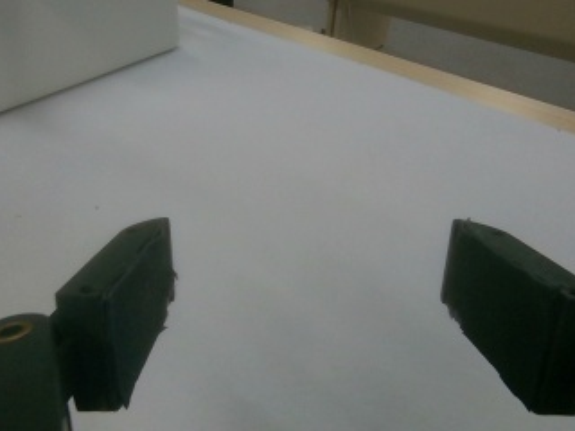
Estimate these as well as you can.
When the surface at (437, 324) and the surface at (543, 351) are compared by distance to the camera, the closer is the surface at (543, 351).
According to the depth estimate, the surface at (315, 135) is thirty-two centimetres from the camera.
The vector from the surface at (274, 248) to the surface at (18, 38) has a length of twenty-seven centimetres.
